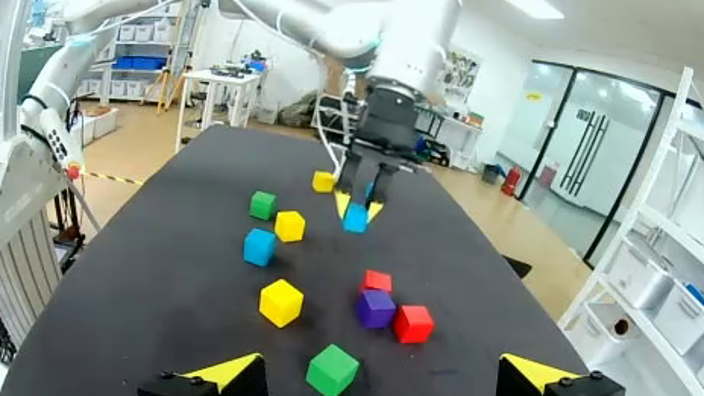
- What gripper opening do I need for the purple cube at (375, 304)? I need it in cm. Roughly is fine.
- about 4 cm
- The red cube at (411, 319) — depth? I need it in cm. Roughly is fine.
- about 33 cm
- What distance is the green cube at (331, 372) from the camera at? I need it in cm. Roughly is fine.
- about 24 cm
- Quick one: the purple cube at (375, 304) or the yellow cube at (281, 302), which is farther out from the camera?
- the purple cube
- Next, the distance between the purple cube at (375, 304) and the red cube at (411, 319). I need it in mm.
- about 41 mm
